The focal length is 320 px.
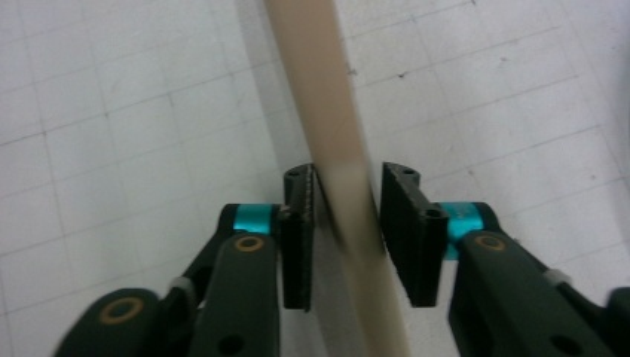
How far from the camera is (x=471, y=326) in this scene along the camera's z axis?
0.204 ft

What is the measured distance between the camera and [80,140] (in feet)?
0.384

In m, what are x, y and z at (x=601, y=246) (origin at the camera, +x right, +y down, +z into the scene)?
(0.097, 0.023, 0.108)

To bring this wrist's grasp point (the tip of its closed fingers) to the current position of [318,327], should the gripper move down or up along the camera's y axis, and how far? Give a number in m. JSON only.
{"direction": "down", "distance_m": 0.043}

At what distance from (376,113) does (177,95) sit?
73 mm

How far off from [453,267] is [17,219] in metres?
0.148

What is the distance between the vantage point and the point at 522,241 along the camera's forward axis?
4.29 inches

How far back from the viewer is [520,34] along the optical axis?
12.0 centimetres

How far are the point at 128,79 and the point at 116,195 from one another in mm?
43

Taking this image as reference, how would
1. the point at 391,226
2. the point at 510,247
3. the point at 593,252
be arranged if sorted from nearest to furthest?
the point at 510,247 → the point at 391,226 → the point at 593,252

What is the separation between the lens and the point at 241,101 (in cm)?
11.8

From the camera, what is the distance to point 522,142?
0.374 feet

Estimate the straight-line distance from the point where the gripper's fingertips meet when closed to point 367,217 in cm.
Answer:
2.0

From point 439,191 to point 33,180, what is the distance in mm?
144

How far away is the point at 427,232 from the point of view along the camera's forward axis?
6.8cm

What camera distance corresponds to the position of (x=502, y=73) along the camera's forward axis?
0.386ft

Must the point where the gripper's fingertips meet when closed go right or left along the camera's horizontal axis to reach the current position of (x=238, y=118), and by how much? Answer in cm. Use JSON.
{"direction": "left", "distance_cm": 3.6}

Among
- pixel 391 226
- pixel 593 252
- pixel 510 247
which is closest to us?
pixel 510 247

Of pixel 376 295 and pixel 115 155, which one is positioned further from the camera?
pixel 115 155

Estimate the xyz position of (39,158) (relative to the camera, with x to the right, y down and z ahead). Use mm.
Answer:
(-100, -7, 116)

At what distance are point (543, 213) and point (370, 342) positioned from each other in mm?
74

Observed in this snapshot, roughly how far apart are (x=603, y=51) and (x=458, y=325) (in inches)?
4.71

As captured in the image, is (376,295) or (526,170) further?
(526,170)

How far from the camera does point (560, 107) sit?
11.5 cm

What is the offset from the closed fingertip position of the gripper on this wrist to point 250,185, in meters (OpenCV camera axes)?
(-0.031, -0.004, 0.001)

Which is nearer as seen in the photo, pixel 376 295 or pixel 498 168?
pixel 376 295

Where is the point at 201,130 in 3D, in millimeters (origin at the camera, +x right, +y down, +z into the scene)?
(-41, -17, 117)
